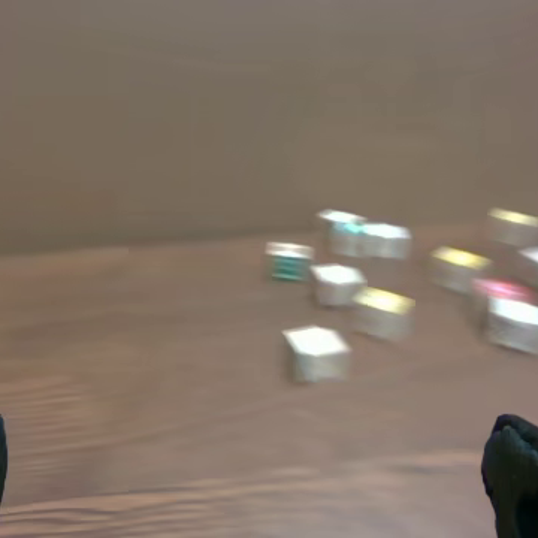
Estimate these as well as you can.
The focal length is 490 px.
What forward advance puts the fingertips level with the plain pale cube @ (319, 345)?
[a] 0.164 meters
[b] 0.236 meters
[b] 0.236 meters
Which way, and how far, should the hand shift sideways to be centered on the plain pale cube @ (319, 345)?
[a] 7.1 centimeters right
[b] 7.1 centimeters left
[a] 7.1 centimeters right
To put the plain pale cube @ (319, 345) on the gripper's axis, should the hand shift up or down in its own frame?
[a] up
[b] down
[b] down
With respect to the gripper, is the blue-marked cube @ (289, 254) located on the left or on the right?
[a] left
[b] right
[b] right
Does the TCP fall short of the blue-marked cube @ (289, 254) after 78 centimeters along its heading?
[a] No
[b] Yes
[a] No
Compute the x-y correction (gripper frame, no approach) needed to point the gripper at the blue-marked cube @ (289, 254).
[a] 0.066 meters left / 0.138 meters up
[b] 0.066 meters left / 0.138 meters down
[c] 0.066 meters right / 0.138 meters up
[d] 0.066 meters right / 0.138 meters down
[d] 0.066 meters right / 0.138 meters down
